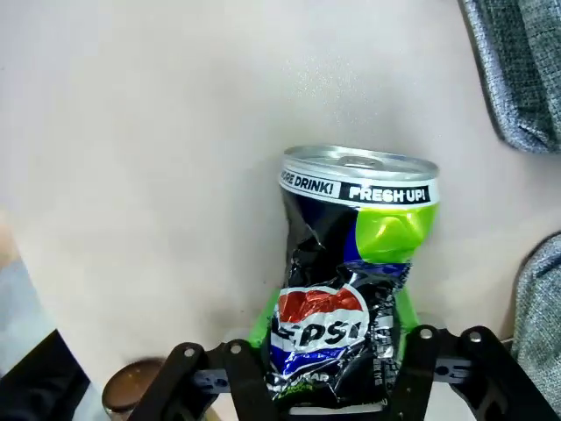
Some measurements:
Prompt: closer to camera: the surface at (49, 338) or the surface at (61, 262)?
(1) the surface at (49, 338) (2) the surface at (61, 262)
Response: (2) the surface at (61, 262)

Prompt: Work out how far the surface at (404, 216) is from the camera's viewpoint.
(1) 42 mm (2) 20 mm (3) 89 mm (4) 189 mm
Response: (3) 89 mm

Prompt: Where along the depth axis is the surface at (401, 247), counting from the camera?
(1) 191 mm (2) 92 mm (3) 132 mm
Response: (2) 92 mm

